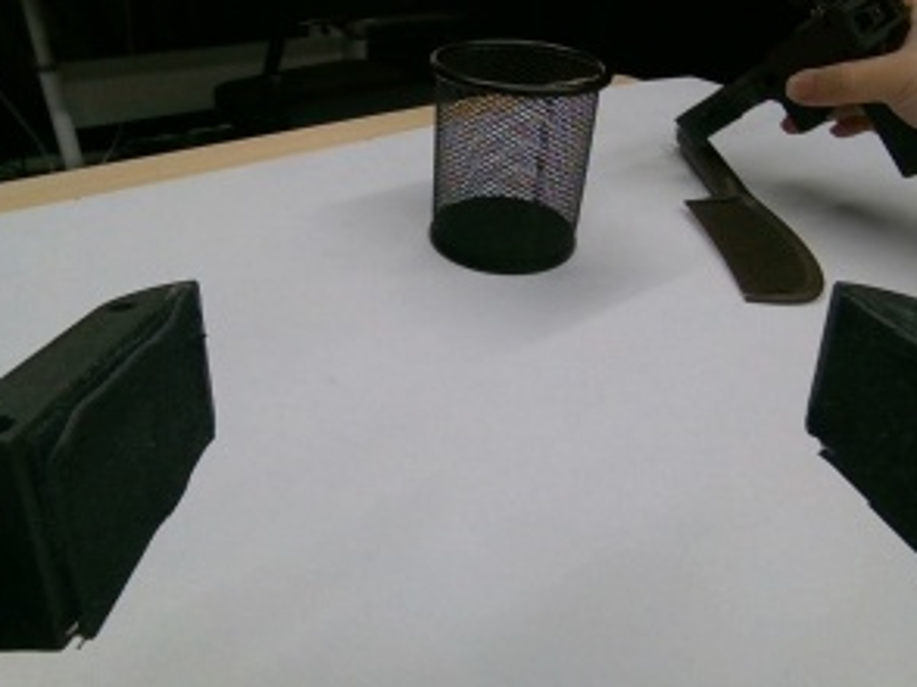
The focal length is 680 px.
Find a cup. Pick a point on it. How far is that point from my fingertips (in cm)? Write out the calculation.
Where the fingertips would meet: pixel (525, 357), depth ≈ 11.4 cm
Cup: pixel (516, 204), depth ≈ 33.8 cm
Forward = object depth - fingertip depth = 33.8 - 11.4 = 22.4 cm
Right of the fingertips ≈ 1.4 cm
Down from the fingertips ≈ -6.1 cm
Straight-line distance = √(forward² + right² + down²) = √(22.4² + 1.4² + (-6.1)²) = 23.3 cm
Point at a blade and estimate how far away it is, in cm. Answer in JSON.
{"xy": [762, 251], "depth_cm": 38.6}
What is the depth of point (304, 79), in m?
1.338
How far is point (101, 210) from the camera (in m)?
0.392
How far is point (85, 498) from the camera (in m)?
0.067
